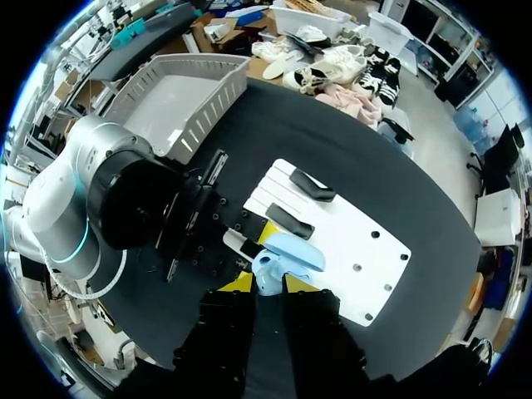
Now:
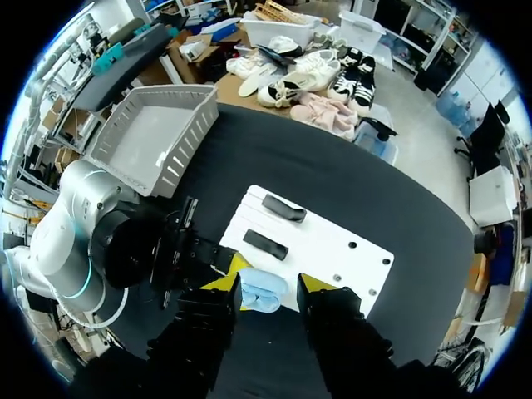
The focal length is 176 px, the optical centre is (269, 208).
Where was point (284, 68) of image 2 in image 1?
[311, 57]
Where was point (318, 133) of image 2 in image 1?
[347, 119]
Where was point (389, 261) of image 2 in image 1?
[407, 257]
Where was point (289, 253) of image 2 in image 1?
[314, 234]
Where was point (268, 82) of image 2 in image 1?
[295, 68]
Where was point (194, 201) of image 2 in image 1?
[224, 157]
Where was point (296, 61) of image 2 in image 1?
[324, 51]
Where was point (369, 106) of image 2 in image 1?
[392, 106]
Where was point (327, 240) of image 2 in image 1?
[351, 226]
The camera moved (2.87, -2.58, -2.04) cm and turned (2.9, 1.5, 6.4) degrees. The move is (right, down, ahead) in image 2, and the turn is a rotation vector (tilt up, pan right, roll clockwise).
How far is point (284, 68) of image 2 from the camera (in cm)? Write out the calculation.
In image 1: (311, 57)
Lens distortion: too large to triangulate
Depth ≈ 61.5 cm
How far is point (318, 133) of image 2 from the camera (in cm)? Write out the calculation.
In image 1: (347, 119)
Lens distortion: too large to triangulate
Depth ≈ 32.6 cm
